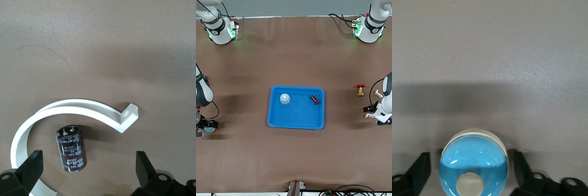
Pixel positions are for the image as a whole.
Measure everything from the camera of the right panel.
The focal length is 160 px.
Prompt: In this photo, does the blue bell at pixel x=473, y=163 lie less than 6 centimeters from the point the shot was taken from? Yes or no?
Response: no

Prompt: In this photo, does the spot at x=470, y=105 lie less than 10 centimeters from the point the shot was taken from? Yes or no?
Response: no

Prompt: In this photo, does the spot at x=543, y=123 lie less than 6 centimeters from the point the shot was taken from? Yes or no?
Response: no

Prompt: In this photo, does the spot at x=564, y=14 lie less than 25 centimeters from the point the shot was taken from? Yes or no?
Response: yes

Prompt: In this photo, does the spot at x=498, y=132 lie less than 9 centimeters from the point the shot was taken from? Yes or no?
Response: no

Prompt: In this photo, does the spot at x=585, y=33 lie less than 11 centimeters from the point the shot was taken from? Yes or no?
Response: no

